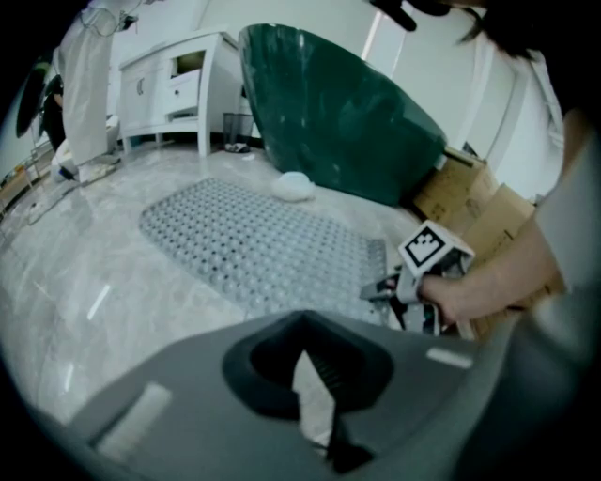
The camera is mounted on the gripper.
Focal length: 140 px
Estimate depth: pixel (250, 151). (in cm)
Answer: 93.5 centimetres
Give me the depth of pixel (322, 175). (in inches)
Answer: 25.3 inches
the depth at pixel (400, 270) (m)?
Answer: 0.201 metres
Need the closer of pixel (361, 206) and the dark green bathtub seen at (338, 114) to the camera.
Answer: the dark green bathtub seen at (338, 114)
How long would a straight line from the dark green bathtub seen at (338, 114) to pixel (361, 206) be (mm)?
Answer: 418 millimetres
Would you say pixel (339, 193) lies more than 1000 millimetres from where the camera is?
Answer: no
